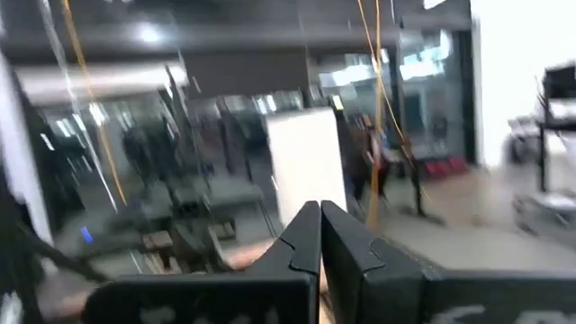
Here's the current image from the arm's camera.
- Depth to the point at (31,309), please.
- 0.636 m
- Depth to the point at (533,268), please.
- 2.125 m
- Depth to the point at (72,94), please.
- 3.006 m
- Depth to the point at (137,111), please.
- 3.206 m
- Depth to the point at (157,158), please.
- 3.288 m
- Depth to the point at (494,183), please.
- 4.118 m
